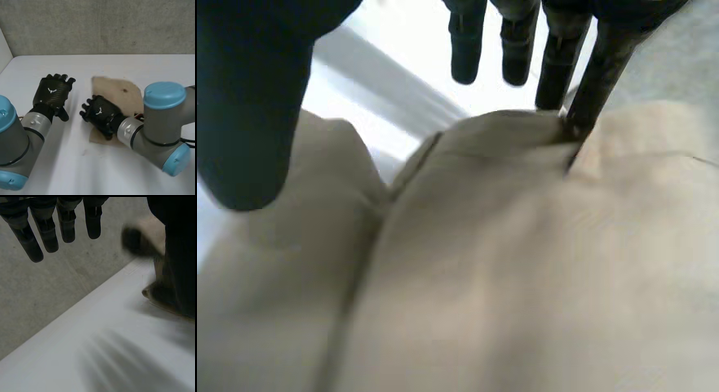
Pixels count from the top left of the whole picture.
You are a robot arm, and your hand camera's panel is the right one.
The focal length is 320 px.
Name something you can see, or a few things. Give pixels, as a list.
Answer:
- cloth (523, 262)

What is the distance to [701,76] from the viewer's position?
24.94 inches

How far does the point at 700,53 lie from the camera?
2.130ft

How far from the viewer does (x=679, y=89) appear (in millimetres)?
656

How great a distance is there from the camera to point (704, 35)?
0.66m

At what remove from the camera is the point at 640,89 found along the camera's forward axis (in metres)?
0.72

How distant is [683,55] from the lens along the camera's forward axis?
67.3 centimetres

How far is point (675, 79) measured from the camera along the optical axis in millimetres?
669

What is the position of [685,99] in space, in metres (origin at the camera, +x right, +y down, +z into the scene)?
(0.464, -0.188, 0.640)

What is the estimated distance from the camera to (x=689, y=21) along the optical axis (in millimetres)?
690
